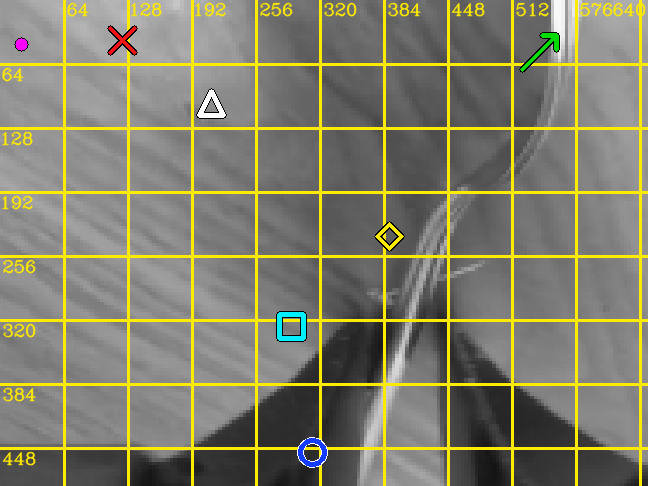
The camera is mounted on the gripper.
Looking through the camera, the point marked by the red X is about 116 mm away.
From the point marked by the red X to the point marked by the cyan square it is 67 mm.
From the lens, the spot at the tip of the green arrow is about 112 mm away.
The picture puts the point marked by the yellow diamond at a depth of 136 mm.
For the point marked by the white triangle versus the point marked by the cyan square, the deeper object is the point marked by the cyan square.
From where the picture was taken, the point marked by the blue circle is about 84 mm away.
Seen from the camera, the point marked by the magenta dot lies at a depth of 117 mm.
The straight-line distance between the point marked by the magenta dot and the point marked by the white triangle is 31 mm.
